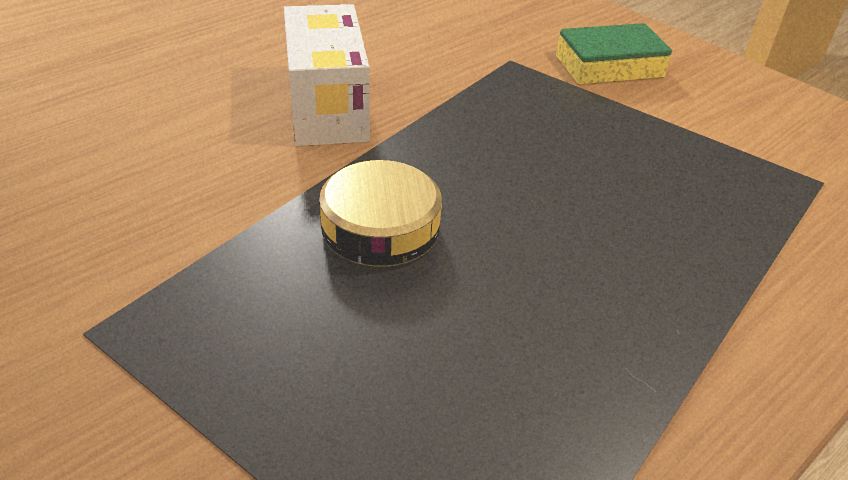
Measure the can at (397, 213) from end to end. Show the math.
Actual size ≈ 8.1 cm
Opposite edges: (320, 213), (440, 213)
Size in pixels = 440 − 320 = 120 px
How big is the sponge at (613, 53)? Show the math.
Actual size ≈ 10.8 cm
Opposite edges: (557, 57), (671, 49)
Size in pixels = √((671 − 557)² + (57 − 49)²) = 114 px
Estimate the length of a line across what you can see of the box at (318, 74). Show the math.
Actual size ≈ 6.2 cm
Opposite edges: (289, 77), (369, 70)
Size in pixels = √((369 − 289)² + (77 − 70)²) = 80 px
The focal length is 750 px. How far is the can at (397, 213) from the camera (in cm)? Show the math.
Distance from the camera = focal length × actual size / size in pixels = 750 × 8.1 / 120 = 50.6 cm
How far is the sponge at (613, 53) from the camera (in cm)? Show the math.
Distance from the camera = focal length × actual size / size in pixels = 750 × 10.8 / 114 = 71.1 cm
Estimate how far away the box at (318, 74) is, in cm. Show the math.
Distance from the camera = focal length × actual size / size in pixels = 750 × 6.2 / 80 = 58.1 cm
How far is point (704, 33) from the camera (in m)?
2.45
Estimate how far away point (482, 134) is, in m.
0.65
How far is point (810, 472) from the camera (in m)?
1.23
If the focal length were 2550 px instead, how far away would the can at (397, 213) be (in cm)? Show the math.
Distance from the camera = focal length × actual size / size in pixels = 2550 × 8.1 / 120 = 172.1 cm
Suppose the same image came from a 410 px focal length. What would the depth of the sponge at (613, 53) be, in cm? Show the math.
Distance from the camera = focal length × actual size / size in pixels = 410 × 10.8 / 114 = 38.8 cm
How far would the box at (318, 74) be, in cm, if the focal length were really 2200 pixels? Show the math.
Distance from the camera = focal length × actual size / size in pixels = 2200 × 6.2 / 80 = 170.5 cm
